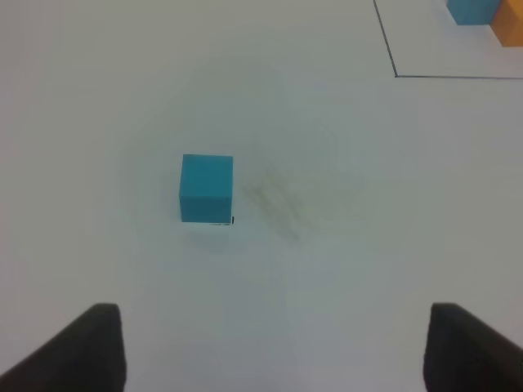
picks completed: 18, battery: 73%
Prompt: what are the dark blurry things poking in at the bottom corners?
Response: they look like the fingers of the gripper.

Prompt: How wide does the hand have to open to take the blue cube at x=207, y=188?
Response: around 4.1 centimetres

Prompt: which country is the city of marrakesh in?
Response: marrakesh is in morocco.

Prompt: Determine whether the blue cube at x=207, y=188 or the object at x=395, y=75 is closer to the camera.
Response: the blue cube

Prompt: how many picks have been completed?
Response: 18 picks have been completed.

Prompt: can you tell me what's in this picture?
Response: a teal block sits on a pale tabletop, with parts of a blue block and an orange block in the top right corner and dark, blurry gripper fingers at the bottom.

